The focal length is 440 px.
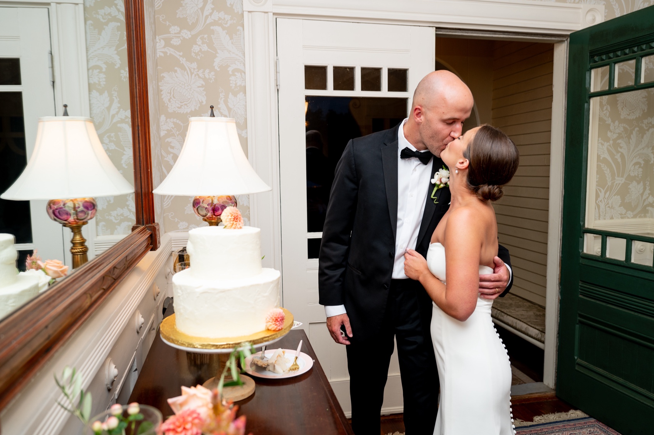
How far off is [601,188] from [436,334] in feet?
6.37

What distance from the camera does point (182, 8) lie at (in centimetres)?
247

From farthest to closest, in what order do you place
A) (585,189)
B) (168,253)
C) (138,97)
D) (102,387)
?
(585,189) > (168,253) > (138,97) > (102,387)

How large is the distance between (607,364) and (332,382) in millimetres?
1682

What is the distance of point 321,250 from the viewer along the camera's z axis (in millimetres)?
2042

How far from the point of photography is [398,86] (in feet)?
9.11

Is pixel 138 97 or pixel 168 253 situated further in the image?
pixel 168 253

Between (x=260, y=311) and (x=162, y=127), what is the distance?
1780 millimetres

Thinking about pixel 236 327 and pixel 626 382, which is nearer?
pixel 236 327

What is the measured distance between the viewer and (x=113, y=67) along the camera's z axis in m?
1.34

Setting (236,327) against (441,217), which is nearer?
(236,327)

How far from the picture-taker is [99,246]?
1.11 metres

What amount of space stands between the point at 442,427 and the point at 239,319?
1088mm

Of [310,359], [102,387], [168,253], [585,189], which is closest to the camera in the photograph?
[102,387]

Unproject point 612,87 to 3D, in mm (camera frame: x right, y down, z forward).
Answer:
(1713, -777, 2696)

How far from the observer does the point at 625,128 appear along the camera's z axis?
298cm

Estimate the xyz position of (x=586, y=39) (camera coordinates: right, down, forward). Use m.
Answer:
(1.62, -1.11, 2.81)

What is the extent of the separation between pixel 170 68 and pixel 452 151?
1.68 meters

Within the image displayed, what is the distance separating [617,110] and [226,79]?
2.51 m

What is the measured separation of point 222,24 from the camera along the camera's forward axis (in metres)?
2.51

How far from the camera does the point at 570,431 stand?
264 cm

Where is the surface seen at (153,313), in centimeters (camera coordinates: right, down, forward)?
(-71, 39, 179)

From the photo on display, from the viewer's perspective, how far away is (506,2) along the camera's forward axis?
2.83m
